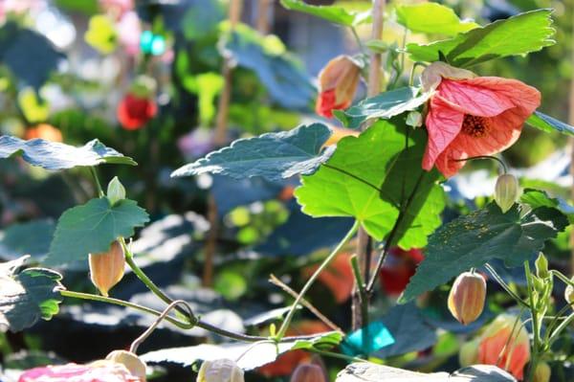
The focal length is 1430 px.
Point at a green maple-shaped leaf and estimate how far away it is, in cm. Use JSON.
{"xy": [484, 243], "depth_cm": 62.6}
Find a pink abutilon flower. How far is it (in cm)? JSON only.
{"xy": [472, 115], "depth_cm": 64.8}
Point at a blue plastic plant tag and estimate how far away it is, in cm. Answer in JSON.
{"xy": [371, 340], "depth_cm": 72.4}
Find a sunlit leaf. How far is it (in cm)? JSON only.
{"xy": [267, 154], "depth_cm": 65.5}
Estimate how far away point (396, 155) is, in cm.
69.4
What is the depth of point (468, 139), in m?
0.657
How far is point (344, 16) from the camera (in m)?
0.765
